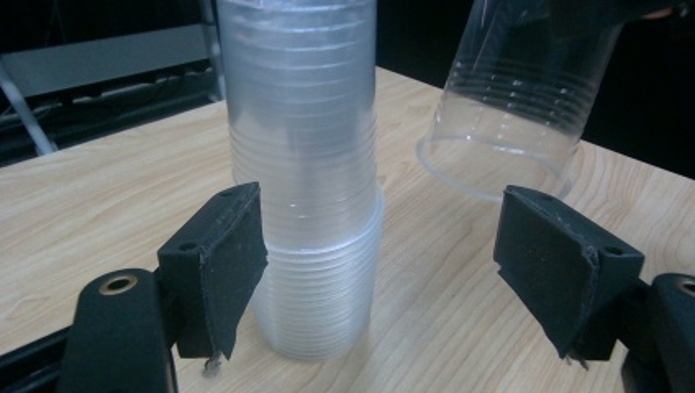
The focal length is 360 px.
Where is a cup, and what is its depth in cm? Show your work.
Location: (500, 141)
Edge pixels: (448, 77), (584, 122)
Size in pixels = sqrt((584 - 448)^2 + (122 - 77)^2) = 143 px
True size: about 5.4 cm
Distance = focal length * true size / size in pixels = 360 * 5.4 / 143 = 13.6 cm
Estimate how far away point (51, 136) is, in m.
1.485
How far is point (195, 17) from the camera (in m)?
1.557
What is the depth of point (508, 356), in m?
0.201
